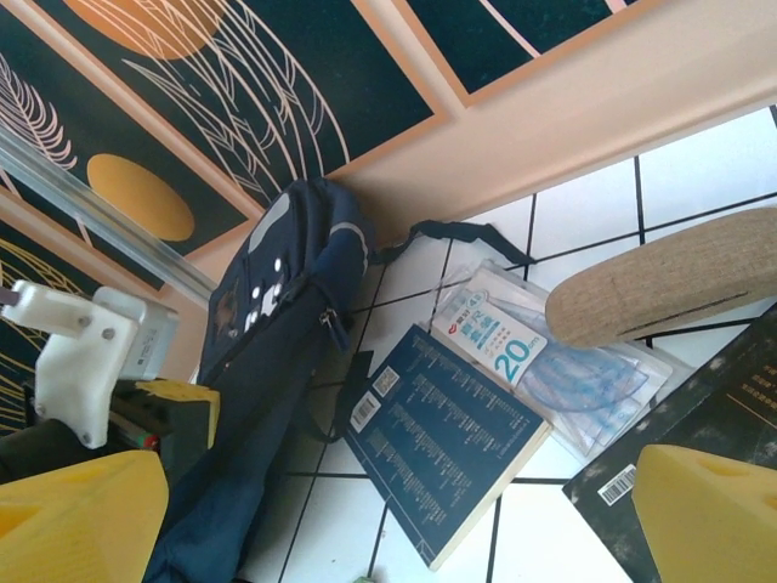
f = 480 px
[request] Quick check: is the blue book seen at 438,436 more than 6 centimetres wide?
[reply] yes
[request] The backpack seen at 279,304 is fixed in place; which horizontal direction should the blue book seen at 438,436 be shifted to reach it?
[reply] left
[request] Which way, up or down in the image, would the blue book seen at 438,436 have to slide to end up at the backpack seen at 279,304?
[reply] up
